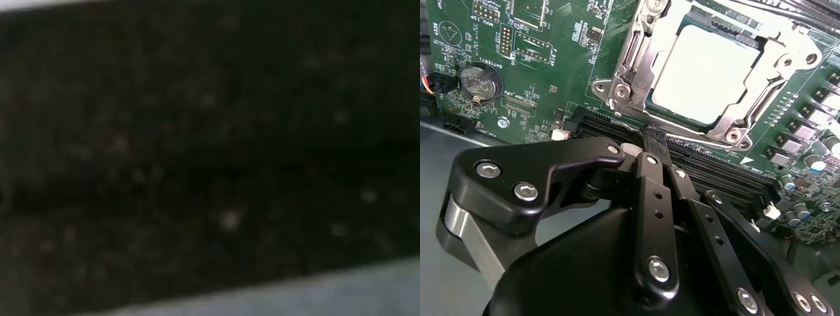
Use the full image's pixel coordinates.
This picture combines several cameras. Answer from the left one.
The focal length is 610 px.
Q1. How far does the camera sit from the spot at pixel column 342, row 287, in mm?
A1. approx. 29 mm

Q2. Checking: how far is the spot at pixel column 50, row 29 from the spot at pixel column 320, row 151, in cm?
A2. approx. 1.3 cm

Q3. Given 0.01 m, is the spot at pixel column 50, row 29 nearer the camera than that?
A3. nope

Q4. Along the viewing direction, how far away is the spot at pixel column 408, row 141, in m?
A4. approx. 0.029 m

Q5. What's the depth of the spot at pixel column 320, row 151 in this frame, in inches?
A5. approx. 1.1 in

